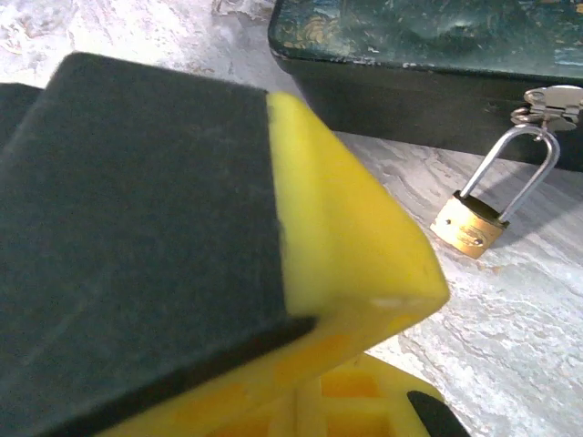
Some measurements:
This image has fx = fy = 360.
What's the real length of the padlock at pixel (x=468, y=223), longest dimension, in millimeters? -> Roughly 71 mm
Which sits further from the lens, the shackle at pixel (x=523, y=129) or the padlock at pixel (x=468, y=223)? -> The padlock
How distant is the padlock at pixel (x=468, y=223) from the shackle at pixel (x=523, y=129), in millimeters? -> Roughly 51 mm
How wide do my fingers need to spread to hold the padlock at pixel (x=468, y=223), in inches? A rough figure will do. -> Roughly 1 in
